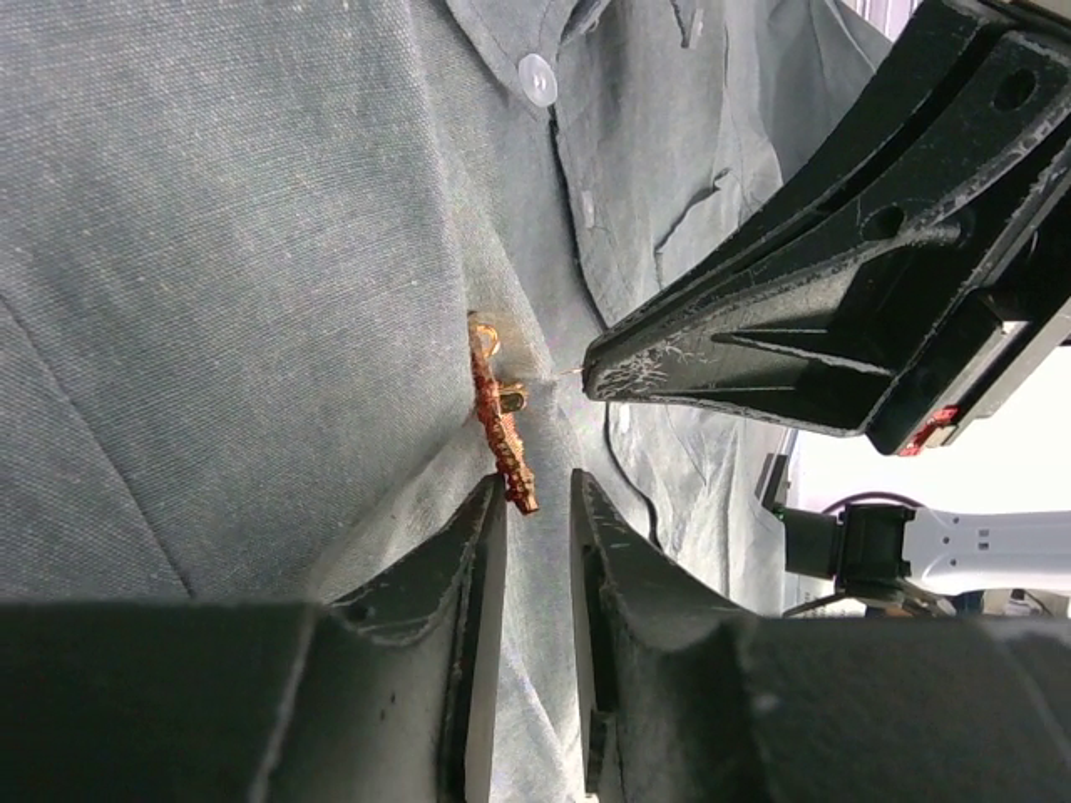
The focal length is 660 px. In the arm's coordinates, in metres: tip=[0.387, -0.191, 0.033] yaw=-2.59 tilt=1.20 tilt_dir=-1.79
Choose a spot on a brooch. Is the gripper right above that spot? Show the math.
Brooch: at (502, 419)
Where the gripper would land: (515, 483)
Offset right in the image: about 0.003 m
Offset up in the image: about 0.015 m
Image right, in the arm's axes = (cos(yaw), sin(yaw)) = (cos(-2.59), sin(-2.59)) = (-0.852, -0.524)
Image up, in the arm's axes = (-sin(yaw), cos(yaw)) = (0.524, -0.852)
Move = offset right * image right + offset up * image up = 0.003 * (-0.852, -0.524) + 0.015 * (0.524, -0.852) = (0.005, -0.014) m
Goal = tip + move = (0.387, -0.191) + (0.005, -0.014) = (0.392, -0.205) m
Distance to move = sqrt(0.005^2 + (-0.014)^2) = 0.015 m
Lined up (within 0.02 m)? 0.015 < 0.02, so yes
